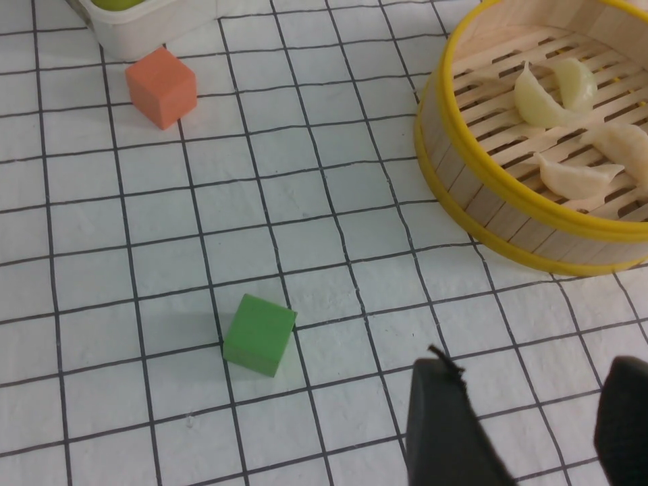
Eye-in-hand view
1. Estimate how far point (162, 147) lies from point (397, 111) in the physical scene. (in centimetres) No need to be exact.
about 19 cm
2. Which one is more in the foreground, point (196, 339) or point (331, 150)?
point (196, 339)
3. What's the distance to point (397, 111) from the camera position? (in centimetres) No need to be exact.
about 50 cm
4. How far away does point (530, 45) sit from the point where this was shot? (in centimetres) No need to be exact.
about 51 cm
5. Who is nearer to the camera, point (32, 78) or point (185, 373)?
point (185, 373)
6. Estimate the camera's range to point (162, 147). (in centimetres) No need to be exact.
about 45 cm
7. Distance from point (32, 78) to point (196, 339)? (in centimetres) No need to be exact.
about 24 cm
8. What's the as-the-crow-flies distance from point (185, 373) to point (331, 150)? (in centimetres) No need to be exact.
about 20 cm
